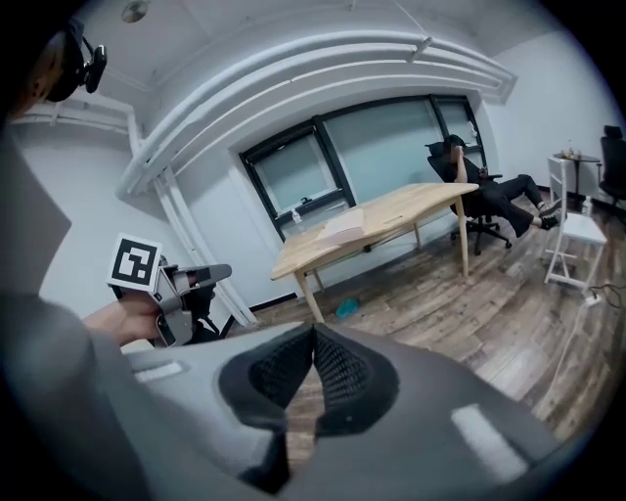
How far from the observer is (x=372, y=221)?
2.643 feet

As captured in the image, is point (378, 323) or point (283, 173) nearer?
point (378, 323)

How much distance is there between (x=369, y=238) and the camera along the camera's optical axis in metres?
0.684

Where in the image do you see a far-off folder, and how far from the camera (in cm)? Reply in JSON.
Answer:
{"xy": [345, 228], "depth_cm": 69.0}

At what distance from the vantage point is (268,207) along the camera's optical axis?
5.337ft

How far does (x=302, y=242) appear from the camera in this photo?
1.042 m

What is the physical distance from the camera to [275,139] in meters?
1.378

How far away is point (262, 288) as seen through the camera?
1.703m

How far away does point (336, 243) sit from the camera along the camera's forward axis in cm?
71.1

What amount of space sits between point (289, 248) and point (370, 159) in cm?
143.5

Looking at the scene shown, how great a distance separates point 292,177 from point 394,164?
1.258 metres

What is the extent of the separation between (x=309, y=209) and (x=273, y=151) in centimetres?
78.4

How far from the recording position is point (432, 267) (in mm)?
1188

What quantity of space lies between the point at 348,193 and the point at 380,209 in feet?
2.406

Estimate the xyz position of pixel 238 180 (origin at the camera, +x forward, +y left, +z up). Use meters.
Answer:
(1.259, 0.730, 0.672)

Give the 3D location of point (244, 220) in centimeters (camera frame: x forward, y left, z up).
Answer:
(140.3, 70.8, 29.9)

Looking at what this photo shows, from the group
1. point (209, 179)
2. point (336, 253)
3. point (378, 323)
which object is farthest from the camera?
point (209, 179)

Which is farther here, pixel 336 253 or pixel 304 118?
pixel 304 118
